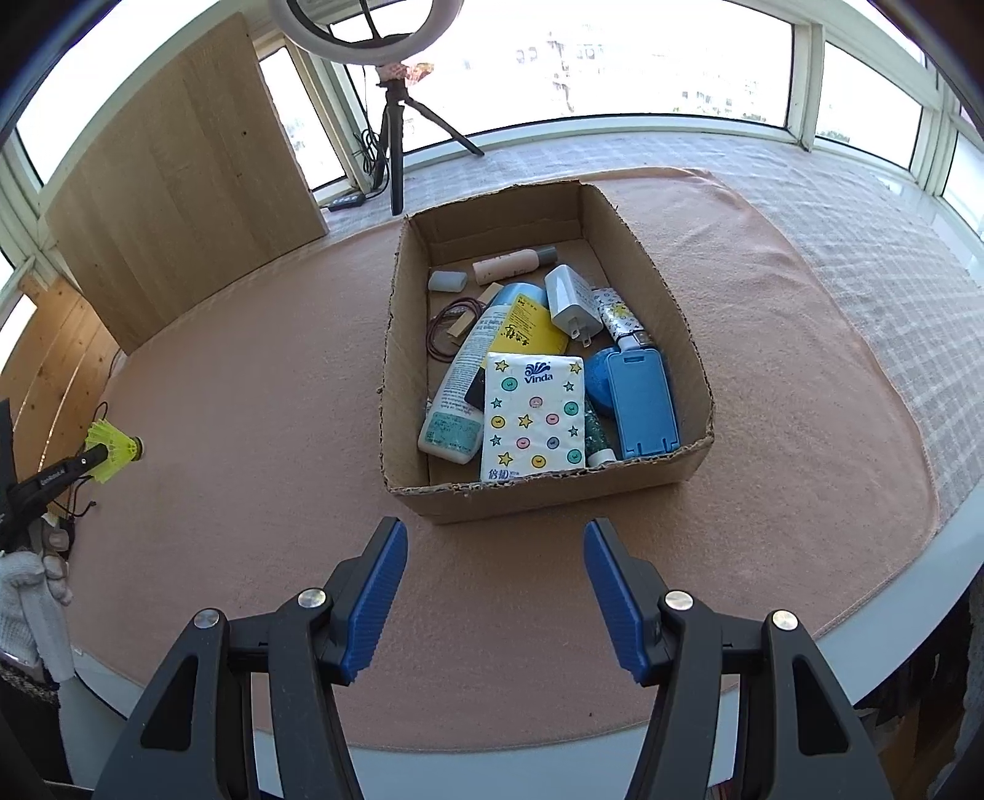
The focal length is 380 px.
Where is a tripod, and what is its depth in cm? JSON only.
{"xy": [394, 111], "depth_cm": 35.1}
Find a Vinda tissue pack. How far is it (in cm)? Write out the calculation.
Pixel: (534, 416)
Endpoints: (483, 416), (584, 422)
Span in the image = √((584 − 483)² + (422 − 416)²) = 101 px
Real span ≈ 5.3 cm
Distance = focal length × real span / span in the image = 380 × 5.3 / 101 = 19.9 cm
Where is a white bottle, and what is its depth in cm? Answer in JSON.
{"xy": [468, 382], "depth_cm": 22.8}
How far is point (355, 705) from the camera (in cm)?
17.8
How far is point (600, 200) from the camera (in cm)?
26.0
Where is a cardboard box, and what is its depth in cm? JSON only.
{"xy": [554, 487], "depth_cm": 17.0}
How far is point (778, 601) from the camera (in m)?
0.160
